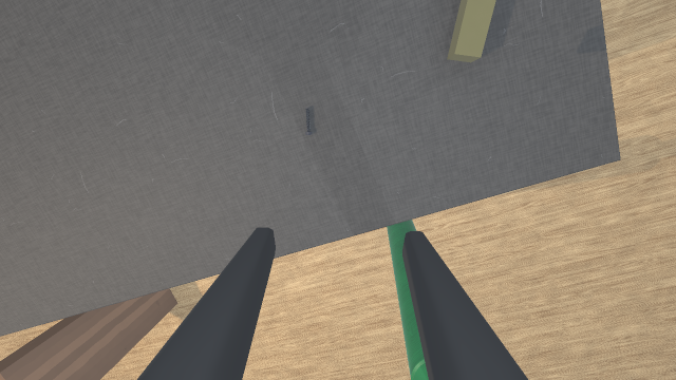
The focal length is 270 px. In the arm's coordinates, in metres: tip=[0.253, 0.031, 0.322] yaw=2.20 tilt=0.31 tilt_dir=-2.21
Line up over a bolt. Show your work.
Bolt: at (307, 119)
Where the gripper would land: (358, 161)
Error right in the image ≈ -0.061 m
Error up in the image ≈ 0.048 m
Image right, in the arm's axes = (cos(yaw), sin(yaw)) = (cos(2.20), sin(2.20)) = (-0.589, 0.808)
Image up, in the arm's axes = (-sin(yaw), cos(yaw)) = (-0.808, -0.589)
Move = error right × image right + error up × image up = -0.061 × (-0.589, 0.808) + 0.048 × (-0.808, -0.589) = (-0.003, -0.078) m
New position = tip + move = (0.253, 0.031) + (-0.003, -0.078) = (0.250, -0.047) m
Length of the move = √((-0.003)² + (-0.078)²) = 0.078 m
Lined up to begin with (within 0.02 m)? 0.078 ≥ 0.02, so no
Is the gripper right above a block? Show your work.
Block: at (470, 30)
Where the gripper would land: (358, 161)
Error right in the image ≈ 0.105 m
Error up in the image ≈ 0.138 m
Image right, in the arm's axes = (cos(yaw), sin(yaw)) = (cos(2.20), sin(2.20)) = (-0.589, 0.808)
Image up, in the arm's axes = (-sin(yaw), cos(yaw)) = (-0.808, -0.589)
Move = error right × image right + error up × image up = 0.105 × (-0.589, 0.808) + 0.138 × (-0.808, -0.589) = (-0.173, 0.004) m
New position = tip + move = (0.253, 0.031) + (-0.173, 0.004) = (0.080, 0.035) m
Length of the move = √((-0.173)² + 0.004²) = 0.173 m
Lined up (within 0.02 m)? 0.173 ≥ 0.02, so no
